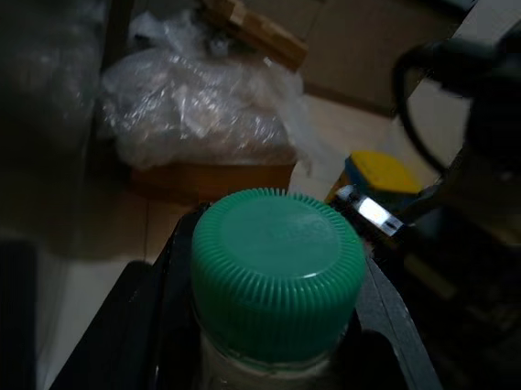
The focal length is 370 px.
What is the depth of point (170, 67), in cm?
93.3
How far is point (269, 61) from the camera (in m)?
1.052
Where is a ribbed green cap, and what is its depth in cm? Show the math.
Location: (277, 259)
Opposite edges: (191, 260), (358, 292)
Apparent size = √((358 - 191)² + (292 - 260)²) = 170 px
True size ≈ 3.0 cm
Depth = focal length · true size / apparent size = 370 · 3.0 / 170 = 6.5 cm
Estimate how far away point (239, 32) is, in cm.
98.8
